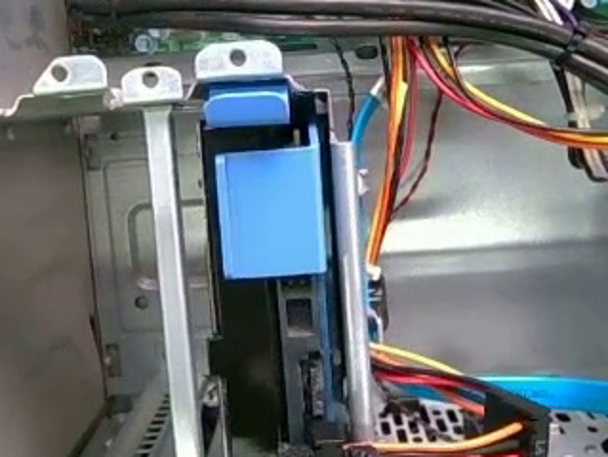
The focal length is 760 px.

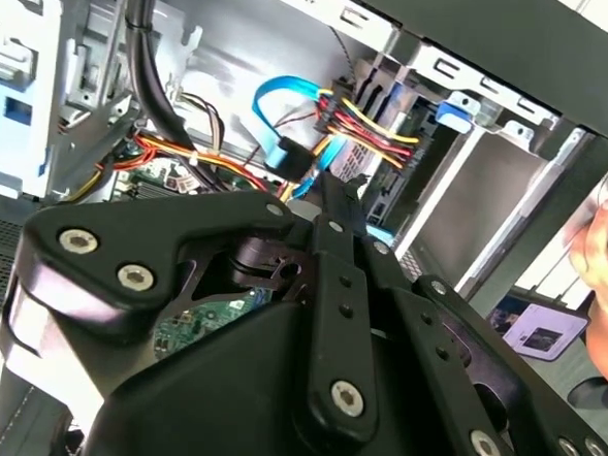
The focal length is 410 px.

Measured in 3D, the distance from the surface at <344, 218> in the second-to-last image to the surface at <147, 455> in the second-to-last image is 12.7 cm.
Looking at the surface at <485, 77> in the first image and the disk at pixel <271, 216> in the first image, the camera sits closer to the disk at pixel <271, 216> in the first image.
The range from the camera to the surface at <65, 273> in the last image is 6.5 cm.
